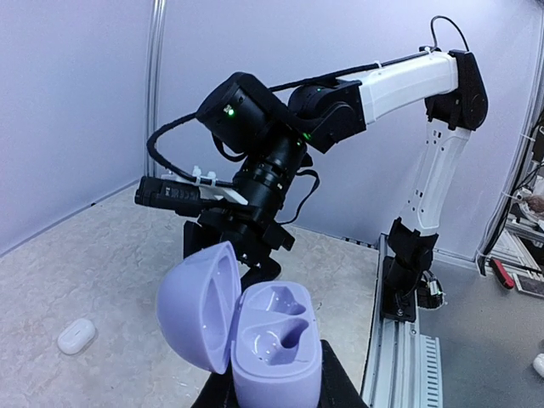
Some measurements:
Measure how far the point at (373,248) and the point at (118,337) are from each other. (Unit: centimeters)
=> 61.0 cm
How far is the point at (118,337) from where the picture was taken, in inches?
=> 14.6 in
